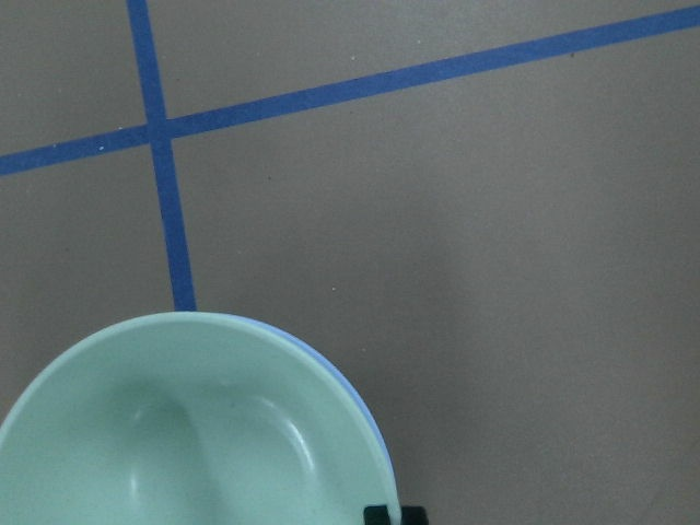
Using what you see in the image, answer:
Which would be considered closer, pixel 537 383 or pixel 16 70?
pixel 537 383

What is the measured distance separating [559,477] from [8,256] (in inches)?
10.72

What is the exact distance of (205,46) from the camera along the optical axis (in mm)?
245

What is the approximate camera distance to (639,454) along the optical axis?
216 mm

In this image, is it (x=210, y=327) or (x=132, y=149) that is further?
(x=132, y=149)

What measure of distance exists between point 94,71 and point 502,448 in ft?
0.858

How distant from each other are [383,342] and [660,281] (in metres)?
0.125

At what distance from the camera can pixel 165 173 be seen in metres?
0.241

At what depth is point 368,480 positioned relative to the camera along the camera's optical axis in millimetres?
175

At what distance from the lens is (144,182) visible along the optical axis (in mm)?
241

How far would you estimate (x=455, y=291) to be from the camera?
0.747 feet

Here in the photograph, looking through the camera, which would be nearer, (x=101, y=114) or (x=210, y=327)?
(x=210, y=327)

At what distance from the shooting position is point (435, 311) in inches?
8.95

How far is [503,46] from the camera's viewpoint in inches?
9.34

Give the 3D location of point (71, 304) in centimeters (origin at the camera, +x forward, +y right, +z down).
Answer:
(23.7, -13.1, 2.1)

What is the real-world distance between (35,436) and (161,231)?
4.00 inches

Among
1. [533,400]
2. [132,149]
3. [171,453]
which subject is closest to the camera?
[171,453]

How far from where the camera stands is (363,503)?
178 mm

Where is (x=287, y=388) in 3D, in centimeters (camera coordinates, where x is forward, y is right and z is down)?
(18.9, -2.4, 4.8)

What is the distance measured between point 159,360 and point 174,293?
0.193ft

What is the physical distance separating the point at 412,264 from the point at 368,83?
0.088m

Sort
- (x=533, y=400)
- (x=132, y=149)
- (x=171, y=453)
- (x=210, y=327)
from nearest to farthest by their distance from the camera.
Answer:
(x=210, y=327)
(x=171, y=453)
(x=533, y=400)
(x=132, y=149)

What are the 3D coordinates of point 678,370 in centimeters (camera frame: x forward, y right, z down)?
(21.9, 14.3, 4.8)
